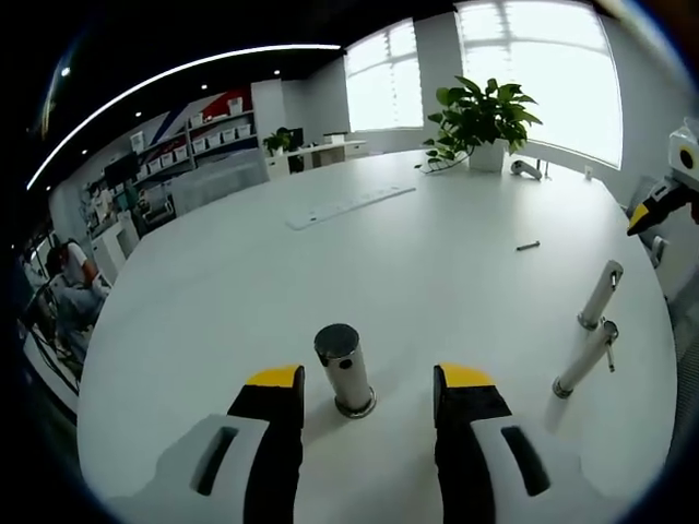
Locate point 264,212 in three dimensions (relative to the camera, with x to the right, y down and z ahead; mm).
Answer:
(-223, -121, 468)

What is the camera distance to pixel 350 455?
96mm

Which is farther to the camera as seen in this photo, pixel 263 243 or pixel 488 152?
pixel 488 152

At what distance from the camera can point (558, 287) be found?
0.606ft

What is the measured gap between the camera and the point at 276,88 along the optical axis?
3638 mm

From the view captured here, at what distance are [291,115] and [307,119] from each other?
41.6 centimetres

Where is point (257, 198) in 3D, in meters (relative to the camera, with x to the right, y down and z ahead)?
(-0.319, -0.202, 0.607)

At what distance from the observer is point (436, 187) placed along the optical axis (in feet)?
1.67

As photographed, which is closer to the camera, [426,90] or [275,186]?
[275,186]

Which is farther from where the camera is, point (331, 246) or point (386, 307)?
point (331, 246)

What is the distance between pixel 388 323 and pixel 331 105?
4745mm

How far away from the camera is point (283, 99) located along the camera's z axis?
12.629ft

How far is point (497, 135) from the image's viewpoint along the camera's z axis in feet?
1.83

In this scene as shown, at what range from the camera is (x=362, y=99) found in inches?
121.36

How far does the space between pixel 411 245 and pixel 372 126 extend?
144.44 inches

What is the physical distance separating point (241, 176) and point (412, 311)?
902 millimetres

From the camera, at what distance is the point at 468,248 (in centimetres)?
26.6

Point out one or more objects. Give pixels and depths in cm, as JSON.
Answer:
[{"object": "bare metal pin", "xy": [343, 366], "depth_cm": 8.9}]
